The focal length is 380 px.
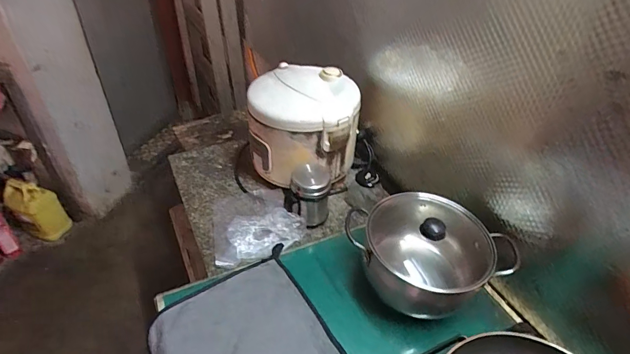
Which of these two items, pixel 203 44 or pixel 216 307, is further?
pixel 203 44

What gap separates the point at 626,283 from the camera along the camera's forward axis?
0.631 metres

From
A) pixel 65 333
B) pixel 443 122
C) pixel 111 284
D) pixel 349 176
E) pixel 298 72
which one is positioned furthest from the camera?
pixel 111 284

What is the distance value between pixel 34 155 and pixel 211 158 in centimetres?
109.6

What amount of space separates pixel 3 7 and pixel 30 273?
3.690 ft

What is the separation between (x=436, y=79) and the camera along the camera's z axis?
768mm

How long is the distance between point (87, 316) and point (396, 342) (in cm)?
146.8

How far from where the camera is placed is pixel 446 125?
79.4 centimetres

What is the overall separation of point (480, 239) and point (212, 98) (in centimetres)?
204.8

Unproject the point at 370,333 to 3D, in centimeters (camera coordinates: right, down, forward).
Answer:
(10.6, 29.7, 71.4)

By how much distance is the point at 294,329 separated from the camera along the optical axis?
0.652 metres

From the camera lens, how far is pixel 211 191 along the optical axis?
95.4 centimetres

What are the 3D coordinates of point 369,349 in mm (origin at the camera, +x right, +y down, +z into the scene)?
(99, 315, 687)

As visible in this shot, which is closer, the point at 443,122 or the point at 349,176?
the point at 443,122

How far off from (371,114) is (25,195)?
159.0cm

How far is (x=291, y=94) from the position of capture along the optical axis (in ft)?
2.760

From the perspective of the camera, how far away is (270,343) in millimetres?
629

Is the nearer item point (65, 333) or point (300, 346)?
point (300, 346)

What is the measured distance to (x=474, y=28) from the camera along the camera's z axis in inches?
26.24

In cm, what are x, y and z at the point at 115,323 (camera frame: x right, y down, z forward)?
(-83.6, 61.4, 157.9)

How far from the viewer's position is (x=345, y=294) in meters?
0.777

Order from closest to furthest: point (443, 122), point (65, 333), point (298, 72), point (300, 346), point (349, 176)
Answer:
point (300, 346), point (443, 122), point (298, 72), point (349, 176), point (65, 333)

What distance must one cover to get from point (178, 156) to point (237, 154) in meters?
0.163
